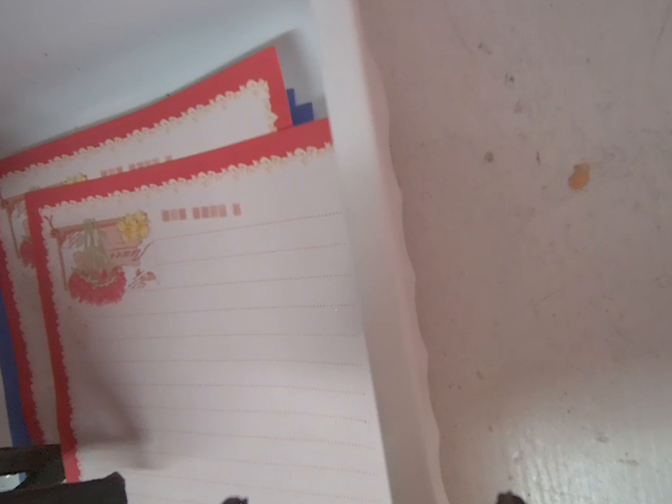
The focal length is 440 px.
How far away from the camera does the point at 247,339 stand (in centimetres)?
17.2

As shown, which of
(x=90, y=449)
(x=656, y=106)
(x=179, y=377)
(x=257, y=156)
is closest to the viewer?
(x=656, y=106)

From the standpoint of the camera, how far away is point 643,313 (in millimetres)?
119

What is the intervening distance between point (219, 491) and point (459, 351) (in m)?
0.114

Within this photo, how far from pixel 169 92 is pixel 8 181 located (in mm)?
105

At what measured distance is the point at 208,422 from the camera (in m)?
0.182

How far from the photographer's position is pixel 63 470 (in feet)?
0.720

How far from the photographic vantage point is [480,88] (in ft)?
0.444

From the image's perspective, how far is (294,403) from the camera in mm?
165

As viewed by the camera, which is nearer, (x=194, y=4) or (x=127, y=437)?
(x=194, y=4)

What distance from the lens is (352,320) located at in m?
0.153

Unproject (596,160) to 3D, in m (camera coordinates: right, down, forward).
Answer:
(0.076, -0.025, 0.123)

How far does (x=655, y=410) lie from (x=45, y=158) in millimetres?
254

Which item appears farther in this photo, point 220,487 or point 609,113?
point 220,487

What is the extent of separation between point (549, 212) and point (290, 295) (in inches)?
3.61

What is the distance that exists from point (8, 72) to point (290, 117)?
0.337 feet

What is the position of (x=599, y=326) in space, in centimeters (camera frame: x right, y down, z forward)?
(7.9, 2.1, 12.4)

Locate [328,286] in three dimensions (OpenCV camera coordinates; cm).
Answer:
(-0.2, 1.2, 15.6)

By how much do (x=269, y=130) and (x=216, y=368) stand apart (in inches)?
3.48

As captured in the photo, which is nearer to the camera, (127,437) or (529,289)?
(529,289)

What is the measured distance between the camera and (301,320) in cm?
16.2

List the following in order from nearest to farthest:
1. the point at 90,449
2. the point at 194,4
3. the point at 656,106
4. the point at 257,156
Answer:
the point at 656,106 → the point at 194,4 → the point at 257,156 → the point at 90,449

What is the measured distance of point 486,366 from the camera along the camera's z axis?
13.8 centimetres
